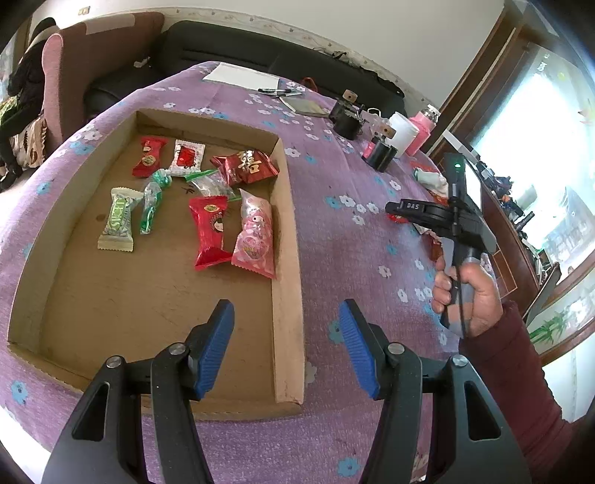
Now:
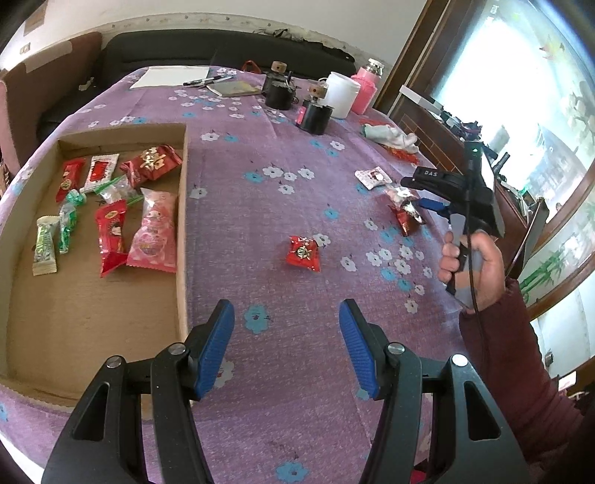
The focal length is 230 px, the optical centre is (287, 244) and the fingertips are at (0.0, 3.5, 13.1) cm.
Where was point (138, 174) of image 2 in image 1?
[235, 173]
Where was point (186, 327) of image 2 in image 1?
[295, 335]
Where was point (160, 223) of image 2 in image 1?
[264, 229]
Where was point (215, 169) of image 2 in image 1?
[299, 187]
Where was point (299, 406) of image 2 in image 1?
[361, 409]
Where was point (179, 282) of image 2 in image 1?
[289, 290]
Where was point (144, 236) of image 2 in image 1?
[249, 239]
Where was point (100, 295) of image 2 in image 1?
[189, 288]
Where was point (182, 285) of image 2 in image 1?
[297, 295]
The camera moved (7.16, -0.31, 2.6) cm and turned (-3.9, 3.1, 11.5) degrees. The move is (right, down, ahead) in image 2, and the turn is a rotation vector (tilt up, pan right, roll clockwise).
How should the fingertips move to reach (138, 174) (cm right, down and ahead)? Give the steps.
Same point in image 1: (235, 173)
Lens distortion: too large to triangulate
Depth ≈ 19.4 cm
Right of the camera ≈ -15.3 cm
Down from the camera ≈ -7.2 cm
From the fingertips = (right, down, depth) - fingertips = (-15.3, -7.2, 19.4) - (0.0, 3.5, 13.1) = (-15.3, -10.7, 6.3) cm
Would closing now pinch that exact spot? no
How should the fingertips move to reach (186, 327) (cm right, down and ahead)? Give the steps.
Same point in image 1: (295, 335)
Lens distortion: too large to triangulate
Depth ≈ 12.0 cm
Right of the camera ≈ -5.9 cm
Down from the camera ≈ 4.9 cm
From the fingertips = (right, down, depth) - fingertips = (-5.9, 4.9, 12.0) - (0.0, 3.5, 13.1) = (-5.9, 1.4, -1.1) cm
Would closing now pinch that exact spot? no
